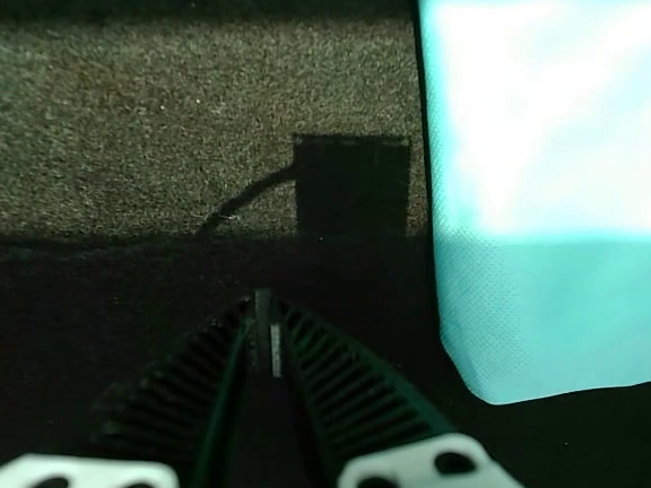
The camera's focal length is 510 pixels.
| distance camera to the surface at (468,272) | 185 millimetres |
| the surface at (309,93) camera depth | 157 millimetres |
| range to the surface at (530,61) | 151 millimetres |
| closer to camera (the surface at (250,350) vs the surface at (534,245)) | the surface at (250,350) |
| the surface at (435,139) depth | 165 millimetres |
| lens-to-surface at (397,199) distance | 177 millimetres |
